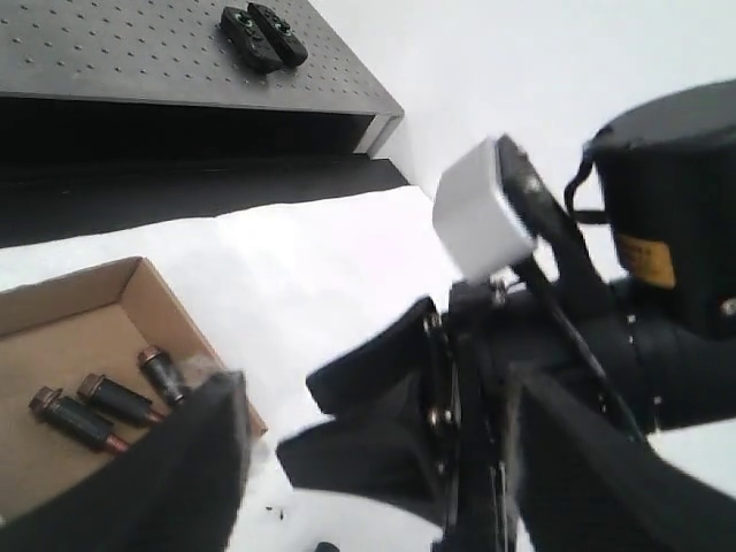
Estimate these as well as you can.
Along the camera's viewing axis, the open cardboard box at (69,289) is 37 centimetres out.
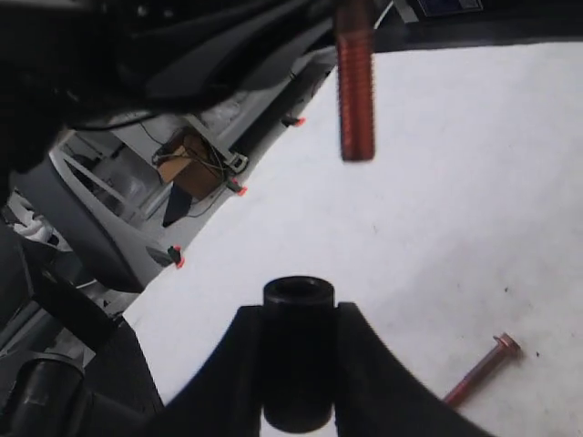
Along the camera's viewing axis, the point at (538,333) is 33 centimetres out.
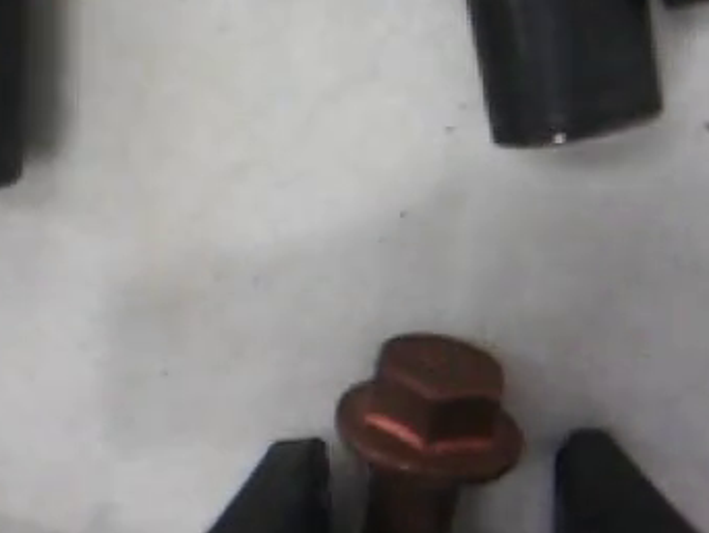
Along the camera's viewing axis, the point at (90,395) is 12 centimetres out.
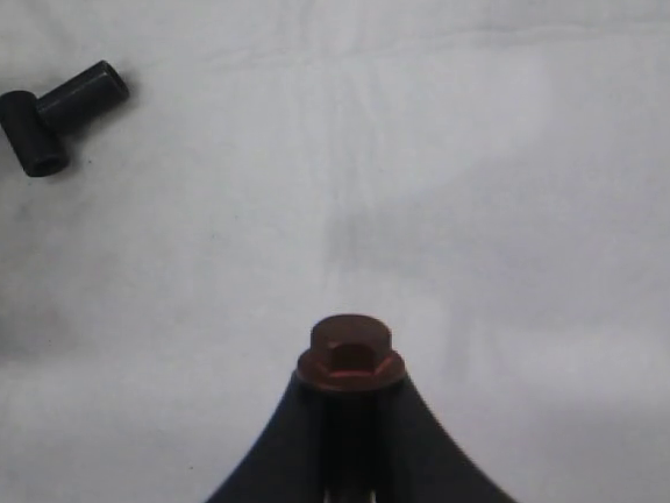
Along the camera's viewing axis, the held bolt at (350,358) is 10 centimetres out.
